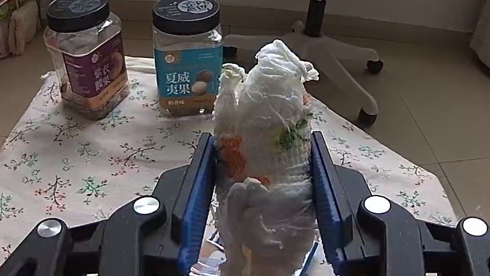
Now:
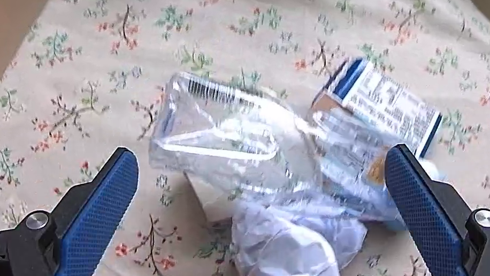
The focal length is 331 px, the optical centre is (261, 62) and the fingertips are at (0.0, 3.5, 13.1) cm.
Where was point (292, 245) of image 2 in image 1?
out of view
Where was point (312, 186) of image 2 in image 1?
out of view
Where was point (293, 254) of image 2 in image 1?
out of view
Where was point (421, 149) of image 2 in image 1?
[298, 273]
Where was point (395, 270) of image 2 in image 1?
out of view
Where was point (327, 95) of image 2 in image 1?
[210, 242]
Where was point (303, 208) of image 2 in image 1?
out of view
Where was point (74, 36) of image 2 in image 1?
[16, 198]
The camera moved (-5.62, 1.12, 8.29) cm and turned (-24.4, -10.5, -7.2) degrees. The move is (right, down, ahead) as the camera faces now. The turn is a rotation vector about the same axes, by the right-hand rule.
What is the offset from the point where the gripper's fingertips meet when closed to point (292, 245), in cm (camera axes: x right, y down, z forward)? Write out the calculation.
Same point in image 1: out of view, so can't triangulate
Depth by eye ≈ 15.2 cm
Right of the camera ≈ 1.6 cm
Down from the camera ≈ 9.5 cm
Offset = (right, down, depth) - fingertips = (1.6, 9.5, 15.2) - (0.0, 3.5, 13.1) = (1.6, 6.0, 2.1) cm
Would closing now pinch that exact spot? no
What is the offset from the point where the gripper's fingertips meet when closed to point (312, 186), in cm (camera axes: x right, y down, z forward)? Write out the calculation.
Same point in image 1: out of view, so can't triangulate
Depth by eye ≈ 20.3 cm
Right of the camera ≈ 3.3 cm
Down from the camera ≈ 8.1 cm
Offset = (right, down, depth) - fingertips = (3.3, 8.1, 20.3) - (0.0, 3.5, 13.1) = (3.3, 4.6, 7.2) cm
Would closing now pinch that exact spot? no
